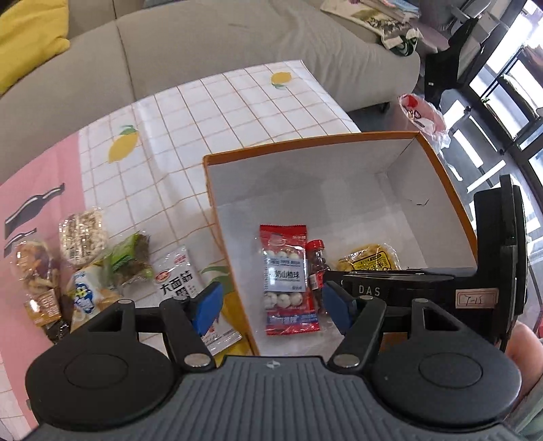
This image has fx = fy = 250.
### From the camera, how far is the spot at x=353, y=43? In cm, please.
60.1cm

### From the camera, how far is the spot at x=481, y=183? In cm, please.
134.5cm

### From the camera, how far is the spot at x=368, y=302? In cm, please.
9.4cm

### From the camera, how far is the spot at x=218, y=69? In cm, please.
45.3cm

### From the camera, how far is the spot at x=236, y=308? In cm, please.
28.4cm

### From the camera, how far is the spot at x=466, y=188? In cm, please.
132.6cm

